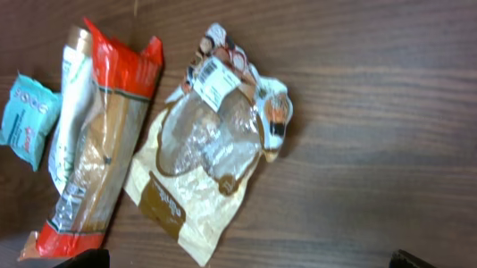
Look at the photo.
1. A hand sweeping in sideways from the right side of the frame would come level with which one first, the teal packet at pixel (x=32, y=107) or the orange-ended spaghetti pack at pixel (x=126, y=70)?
The orange-ended spaghetti pack.
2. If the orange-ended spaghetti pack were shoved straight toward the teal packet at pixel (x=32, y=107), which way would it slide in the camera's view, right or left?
Left.
